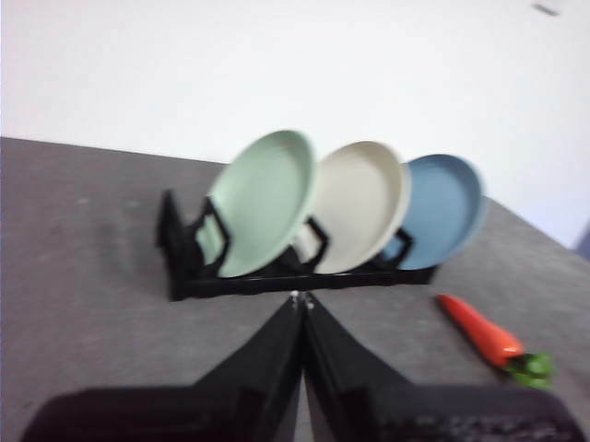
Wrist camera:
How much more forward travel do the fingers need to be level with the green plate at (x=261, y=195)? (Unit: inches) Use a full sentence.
To be level with the green plate at (x=261, y=195), the gripper must still advance 16.0 inches.
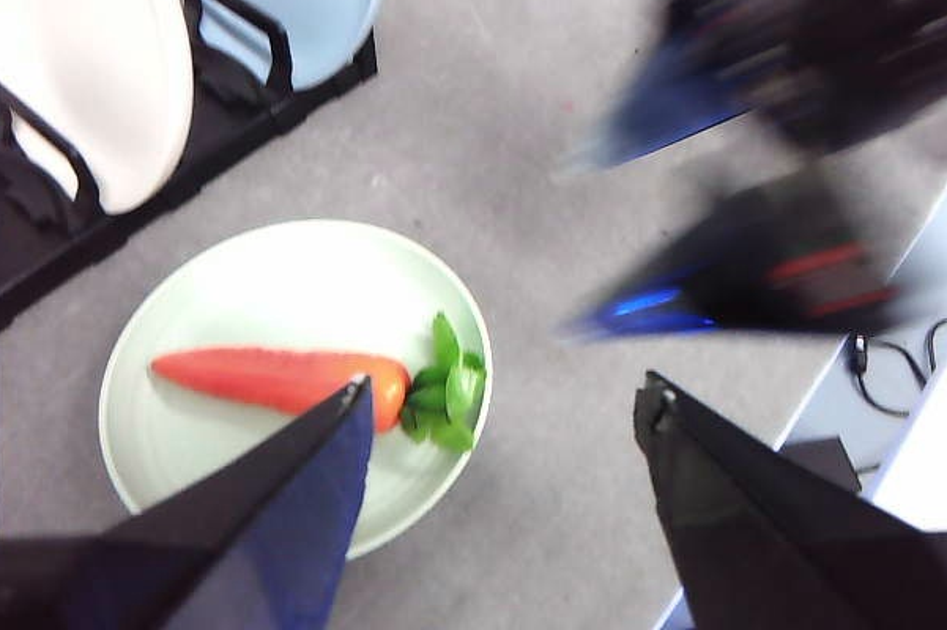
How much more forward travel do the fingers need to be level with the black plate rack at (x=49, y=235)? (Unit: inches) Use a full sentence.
To be level with the black plate rack at (x=49, y=235), the gripper must still advance 11.9 inches.
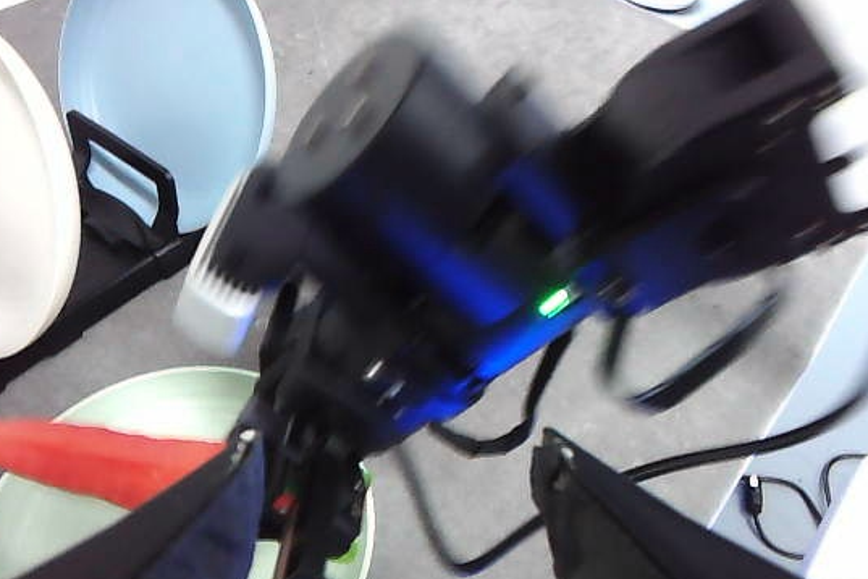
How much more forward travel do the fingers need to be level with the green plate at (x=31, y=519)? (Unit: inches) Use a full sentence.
To be level with the green plate at (x=31, y=519), the gripper must still advance 8.3 inches.
